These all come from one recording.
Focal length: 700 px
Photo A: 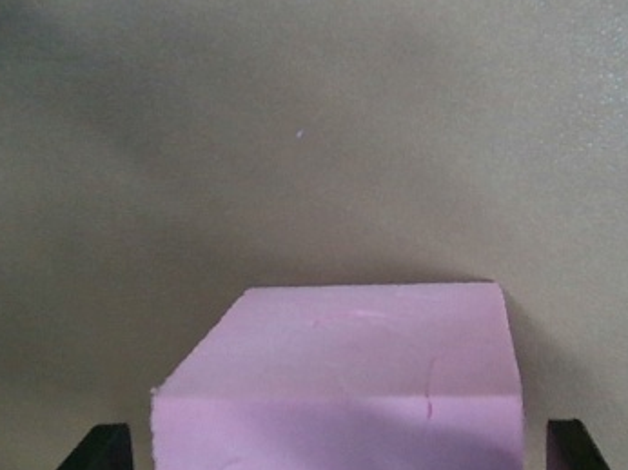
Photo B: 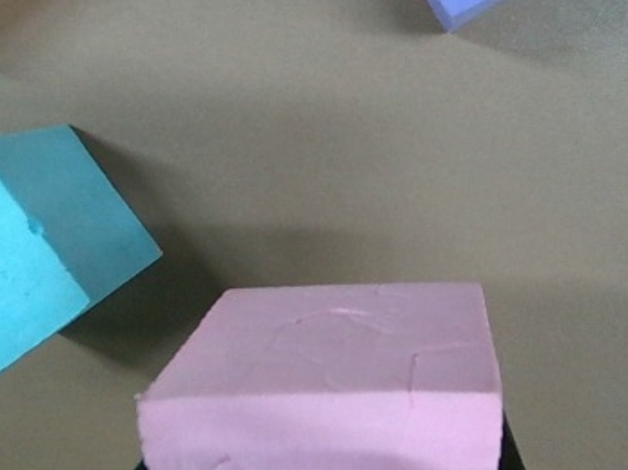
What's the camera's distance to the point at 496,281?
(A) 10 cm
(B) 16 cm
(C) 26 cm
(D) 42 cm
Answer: C
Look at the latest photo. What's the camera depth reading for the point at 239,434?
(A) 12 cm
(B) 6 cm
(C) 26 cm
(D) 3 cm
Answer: A
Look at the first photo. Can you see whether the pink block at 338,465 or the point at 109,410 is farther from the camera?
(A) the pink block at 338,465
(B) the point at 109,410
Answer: B
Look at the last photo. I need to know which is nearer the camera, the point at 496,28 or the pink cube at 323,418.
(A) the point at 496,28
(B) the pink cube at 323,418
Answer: B
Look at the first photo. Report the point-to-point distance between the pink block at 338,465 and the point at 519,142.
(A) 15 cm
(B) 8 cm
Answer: B
